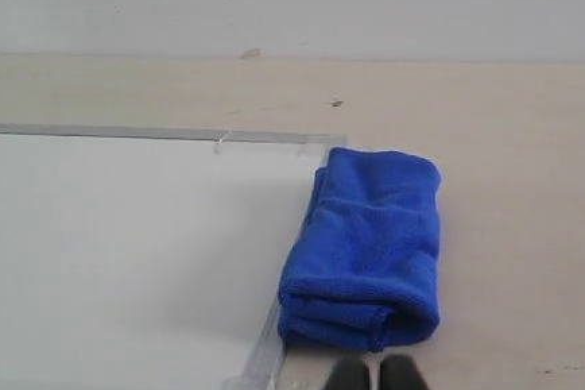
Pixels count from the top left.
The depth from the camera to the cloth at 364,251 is 37.8 cm.
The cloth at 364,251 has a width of 9.0 cm.
